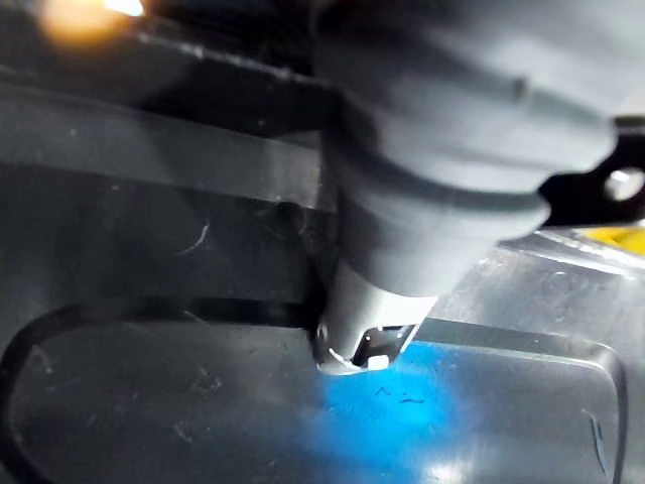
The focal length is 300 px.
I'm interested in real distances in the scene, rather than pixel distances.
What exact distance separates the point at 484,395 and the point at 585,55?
0.115m

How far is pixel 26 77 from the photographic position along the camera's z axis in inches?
3.07

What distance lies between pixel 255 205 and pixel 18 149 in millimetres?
65

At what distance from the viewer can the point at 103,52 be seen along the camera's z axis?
0.239ft

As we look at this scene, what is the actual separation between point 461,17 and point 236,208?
7.2 centimetres

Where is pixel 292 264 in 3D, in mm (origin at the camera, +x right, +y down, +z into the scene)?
(-12, 5, 98)

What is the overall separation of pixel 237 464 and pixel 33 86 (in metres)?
0.126

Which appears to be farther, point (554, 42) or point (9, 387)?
point (9, 387)

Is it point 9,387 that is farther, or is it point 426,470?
point 426,470

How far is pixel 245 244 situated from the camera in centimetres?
9.5

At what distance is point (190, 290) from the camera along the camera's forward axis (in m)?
0.094

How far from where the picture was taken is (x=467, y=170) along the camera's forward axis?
5.4 cm

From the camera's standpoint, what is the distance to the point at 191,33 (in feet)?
0.233

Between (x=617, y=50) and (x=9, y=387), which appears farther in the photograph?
(x=9, y=387)

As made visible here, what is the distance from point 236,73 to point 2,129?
0.218ft

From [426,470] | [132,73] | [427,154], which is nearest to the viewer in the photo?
[427,154]

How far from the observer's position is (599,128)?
5.2 cm

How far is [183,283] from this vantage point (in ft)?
0.307

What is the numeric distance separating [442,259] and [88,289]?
99 millimetres

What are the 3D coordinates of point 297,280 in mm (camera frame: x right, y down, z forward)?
(-11, 10, 99)

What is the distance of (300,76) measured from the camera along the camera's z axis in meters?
0.076

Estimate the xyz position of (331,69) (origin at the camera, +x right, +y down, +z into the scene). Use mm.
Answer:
(0, -32, 54)

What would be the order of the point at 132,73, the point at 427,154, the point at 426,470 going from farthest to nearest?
the point at 426,470, the point at 132,73, the point at 427,154
